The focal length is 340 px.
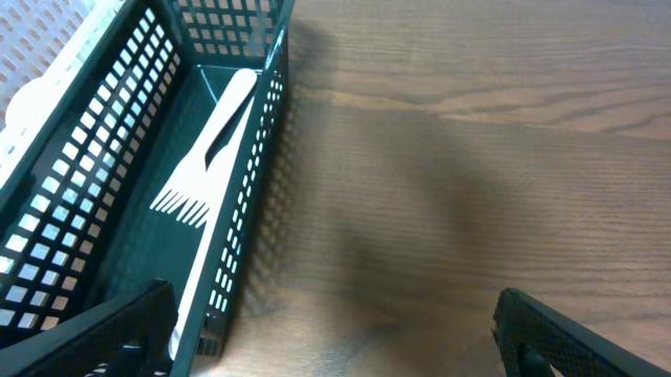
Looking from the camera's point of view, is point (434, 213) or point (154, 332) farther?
point (434, 213)

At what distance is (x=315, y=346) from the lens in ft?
0.731

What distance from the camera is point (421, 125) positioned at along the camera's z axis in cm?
30.5

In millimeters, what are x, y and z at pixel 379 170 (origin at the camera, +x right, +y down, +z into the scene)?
(39, -14, 284)

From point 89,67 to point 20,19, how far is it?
0.147 m

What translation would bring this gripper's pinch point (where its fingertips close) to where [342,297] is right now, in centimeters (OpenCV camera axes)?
(0.7, 4.2, 14.2)

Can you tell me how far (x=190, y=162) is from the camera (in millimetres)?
282

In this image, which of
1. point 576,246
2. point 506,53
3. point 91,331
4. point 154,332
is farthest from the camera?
point 506,53

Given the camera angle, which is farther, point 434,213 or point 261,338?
point 434,213

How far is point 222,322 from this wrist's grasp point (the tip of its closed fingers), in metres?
0.147

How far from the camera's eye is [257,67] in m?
0.334

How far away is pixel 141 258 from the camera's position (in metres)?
0.247

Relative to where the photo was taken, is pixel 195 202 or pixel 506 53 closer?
pixel 195 202

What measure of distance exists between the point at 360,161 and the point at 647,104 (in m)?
0.276

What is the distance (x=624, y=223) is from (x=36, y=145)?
0.401 metres

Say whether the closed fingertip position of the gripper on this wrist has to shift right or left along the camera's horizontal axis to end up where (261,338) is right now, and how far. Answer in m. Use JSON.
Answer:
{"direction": "left", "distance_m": 0.047}

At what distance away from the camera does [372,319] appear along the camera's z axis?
0.230 m

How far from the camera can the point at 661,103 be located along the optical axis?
0.313 m

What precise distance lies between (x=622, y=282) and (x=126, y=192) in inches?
14.64

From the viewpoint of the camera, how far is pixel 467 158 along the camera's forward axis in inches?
11.35

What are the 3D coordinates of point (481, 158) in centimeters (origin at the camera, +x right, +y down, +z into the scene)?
(12.7, -2.4, 28.8)

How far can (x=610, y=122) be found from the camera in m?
0.304

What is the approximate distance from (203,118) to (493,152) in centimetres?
25.6

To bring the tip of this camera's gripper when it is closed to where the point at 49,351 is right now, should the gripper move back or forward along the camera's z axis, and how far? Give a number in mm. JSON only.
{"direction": "back", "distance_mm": 36}

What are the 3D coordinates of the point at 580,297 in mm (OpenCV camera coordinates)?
(172, 77, 233)

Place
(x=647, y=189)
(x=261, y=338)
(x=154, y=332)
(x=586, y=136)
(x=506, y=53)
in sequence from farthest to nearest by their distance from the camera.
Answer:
1. (x=506, y=53)
2. (x=586, y=136)
3. (x=647, y=189)
4. (x=261, y=338)
5. (x=154, y=332)

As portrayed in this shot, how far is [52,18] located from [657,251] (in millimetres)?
555
